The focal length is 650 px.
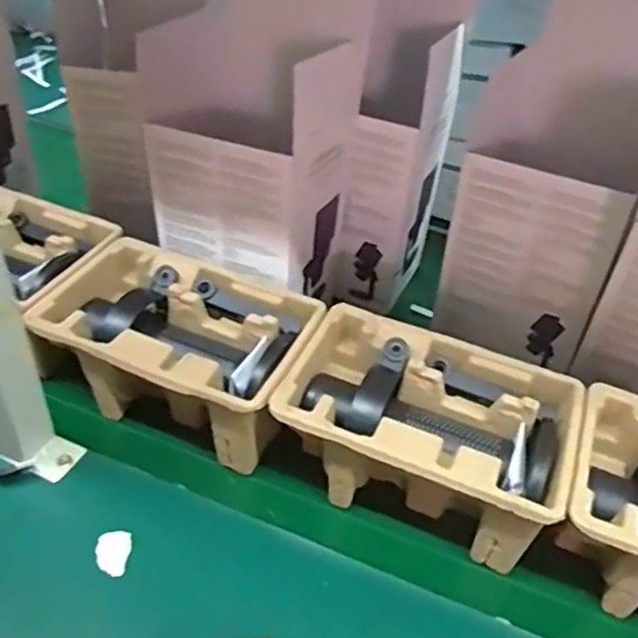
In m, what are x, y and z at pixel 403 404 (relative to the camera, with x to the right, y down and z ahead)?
(0.072, 0.072, 0.545)

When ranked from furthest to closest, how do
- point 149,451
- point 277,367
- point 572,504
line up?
point 149,451 → point 277,367 → point 572,504

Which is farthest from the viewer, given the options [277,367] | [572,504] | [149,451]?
[149,451]

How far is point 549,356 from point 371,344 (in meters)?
0.200

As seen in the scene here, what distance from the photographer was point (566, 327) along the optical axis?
24.69 inches

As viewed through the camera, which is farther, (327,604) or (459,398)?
(459,398)

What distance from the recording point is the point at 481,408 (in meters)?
0.553

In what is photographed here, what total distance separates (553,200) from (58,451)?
1.593ft

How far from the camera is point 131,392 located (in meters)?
0.617

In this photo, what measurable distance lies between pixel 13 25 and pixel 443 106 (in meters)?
1.021

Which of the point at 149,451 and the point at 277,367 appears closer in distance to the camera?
the point at 277,367

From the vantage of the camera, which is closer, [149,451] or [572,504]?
[572,504]

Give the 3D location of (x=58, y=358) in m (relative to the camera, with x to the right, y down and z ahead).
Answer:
(-0.260, 0.040, 0.645)

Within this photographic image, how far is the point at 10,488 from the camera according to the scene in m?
0.537

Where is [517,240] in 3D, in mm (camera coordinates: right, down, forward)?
(184, -73, 599)

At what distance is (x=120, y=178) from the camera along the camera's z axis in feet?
2.414

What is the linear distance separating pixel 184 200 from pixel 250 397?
21.2cm

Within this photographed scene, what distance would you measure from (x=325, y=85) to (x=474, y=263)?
0.224 meters

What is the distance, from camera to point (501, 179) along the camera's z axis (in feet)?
1.901

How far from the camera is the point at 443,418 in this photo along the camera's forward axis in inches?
21.65

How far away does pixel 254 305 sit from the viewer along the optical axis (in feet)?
2.003

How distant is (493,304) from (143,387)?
1.158ft

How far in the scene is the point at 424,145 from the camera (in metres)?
0.630
